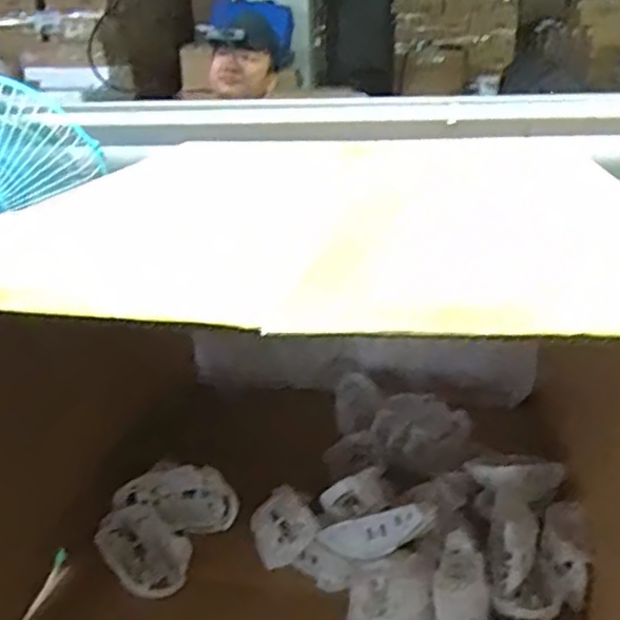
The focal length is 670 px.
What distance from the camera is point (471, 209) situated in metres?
1.04

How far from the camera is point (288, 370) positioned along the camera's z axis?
0.99 m

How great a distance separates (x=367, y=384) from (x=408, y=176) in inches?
13.09

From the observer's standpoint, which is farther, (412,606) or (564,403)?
(564,403)

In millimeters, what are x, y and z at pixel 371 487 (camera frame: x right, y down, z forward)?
(60, 171, 645)

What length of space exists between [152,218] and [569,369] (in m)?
0.56

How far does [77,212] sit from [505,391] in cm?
61.2

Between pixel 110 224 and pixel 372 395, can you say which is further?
pixel 372 395

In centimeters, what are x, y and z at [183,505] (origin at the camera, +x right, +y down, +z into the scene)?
(-13.3, 20.6, 70.2)

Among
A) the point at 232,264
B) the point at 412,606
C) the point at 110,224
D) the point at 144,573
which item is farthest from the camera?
the point at 232,264

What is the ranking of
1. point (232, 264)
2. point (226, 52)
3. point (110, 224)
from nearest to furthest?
point (110, 224) < point (232, 264) < point (226, 52)

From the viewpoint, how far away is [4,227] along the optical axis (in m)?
0.53

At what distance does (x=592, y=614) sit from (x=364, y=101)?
0.73 m

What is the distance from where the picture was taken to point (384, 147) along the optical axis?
948mm

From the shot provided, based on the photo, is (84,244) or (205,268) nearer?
(84,244)

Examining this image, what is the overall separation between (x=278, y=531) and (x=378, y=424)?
0.683ft

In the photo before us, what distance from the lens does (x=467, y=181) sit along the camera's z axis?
1024mm

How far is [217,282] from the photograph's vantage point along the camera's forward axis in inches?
35.11

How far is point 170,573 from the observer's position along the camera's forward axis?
607 mm

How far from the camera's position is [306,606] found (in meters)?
0.67

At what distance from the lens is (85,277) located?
2.263 feet

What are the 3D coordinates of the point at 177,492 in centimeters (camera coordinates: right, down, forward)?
(-13.8, 19.1, 69.9)

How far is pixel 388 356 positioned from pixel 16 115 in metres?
0.60
